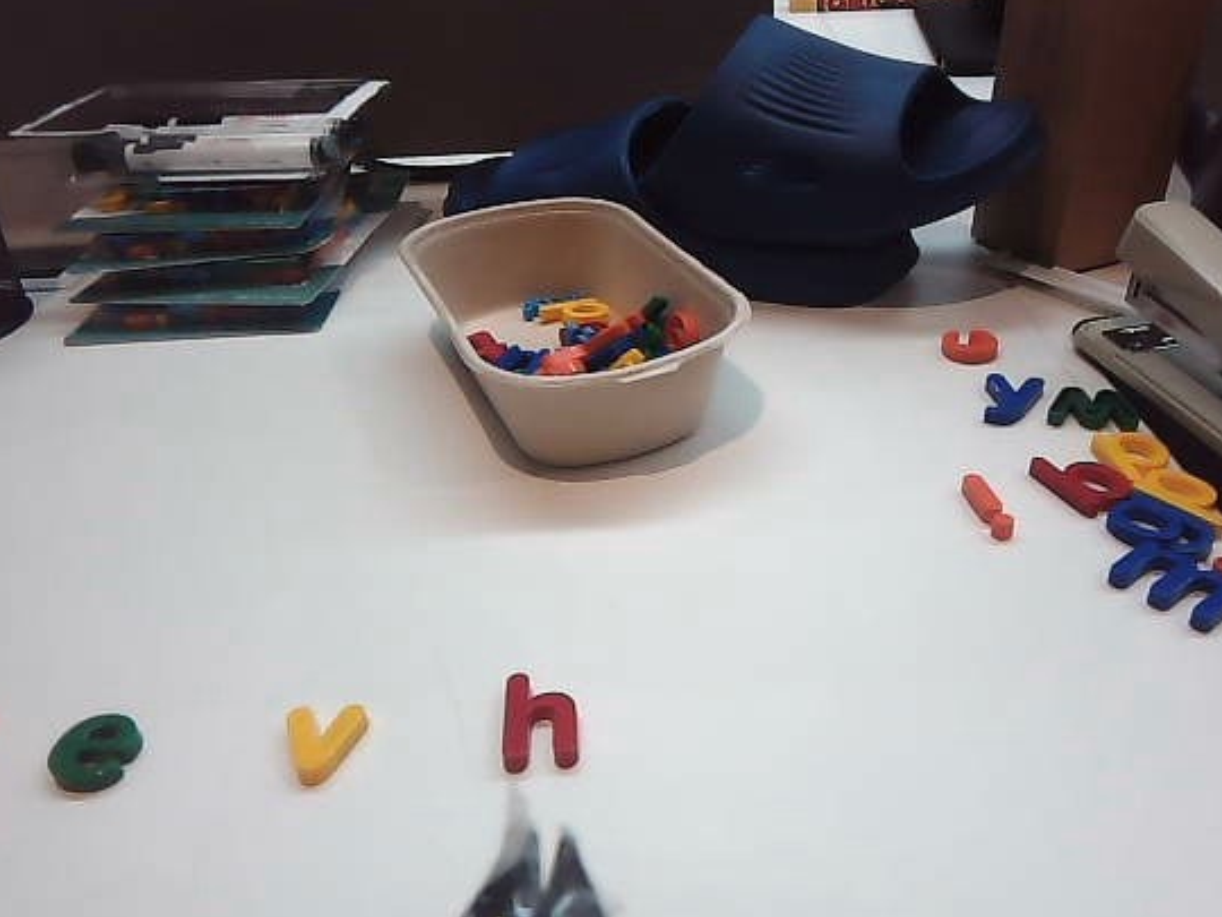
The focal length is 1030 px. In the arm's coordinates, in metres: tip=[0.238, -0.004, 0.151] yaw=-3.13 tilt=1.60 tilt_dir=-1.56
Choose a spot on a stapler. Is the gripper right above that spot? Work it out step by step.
Stapler: at (1211, 340)
Where the gripper would land: below the image
Error right in the image ≈ 0.209 m
Error up in the image ≈ 0.294 m
Image right, in the arm's axes = (cos(yaw), sin(yaw)) = (cos(-3.13), sin(-3.13)) = (-1.000, -0.012)
Image up, in the arm's axes = (-sin(yaw), cos(yaw)) = (0.012, -1.000)
Move = error right * image right + error up * image up = 0.209 * (-1.000, -0.012) + 0.294 * (0.012, -1.000) = (-0.205, -0.297) m
New position = tip + move = (0.238, -0.004) + (-0.205, -0.297) = (0.033, -0.301) m
Distance to move = sqrt((-0.205)^2 + (-0.297)^2) = 0.361 m
Lined up (within 0.02 m)? 0.361 >= 0.02, so no
